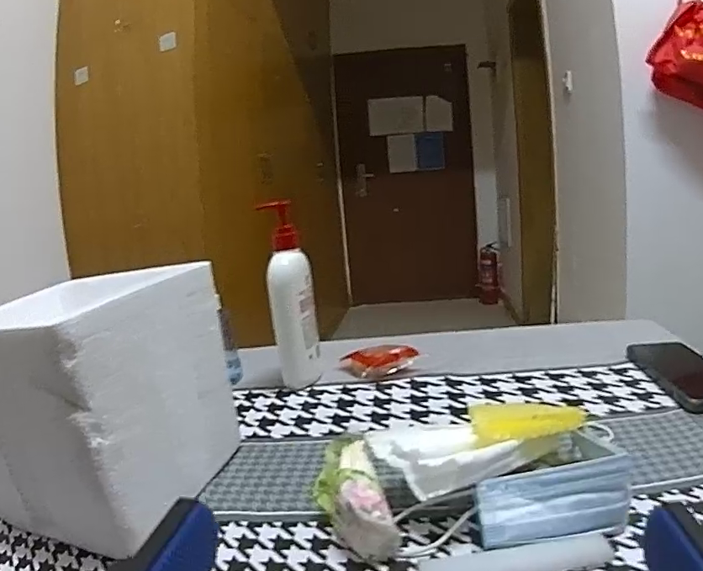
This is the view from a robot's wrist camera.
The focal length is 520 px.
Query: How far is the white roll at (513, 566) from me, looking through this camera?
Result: roughly 0.23 m
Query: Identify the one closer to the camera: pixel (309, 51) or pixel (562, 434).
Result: pixel (562, 434)
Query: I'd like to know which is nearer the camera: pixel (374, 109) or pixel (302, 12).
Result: pixel (302, 12)
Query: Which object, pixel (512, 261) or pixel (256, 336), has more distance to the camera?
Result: pixel (512, 261)
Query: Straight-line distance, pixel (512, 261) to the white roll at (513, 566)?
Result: roughly 3.18 m
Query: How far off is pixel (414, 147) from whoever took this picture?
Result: roughly 3.89 m
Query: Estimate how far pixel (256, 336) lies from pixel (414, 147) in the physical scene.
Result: roughly 2.41 m
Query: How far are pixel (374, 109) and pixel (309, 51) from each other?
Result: roughly 0.90 m
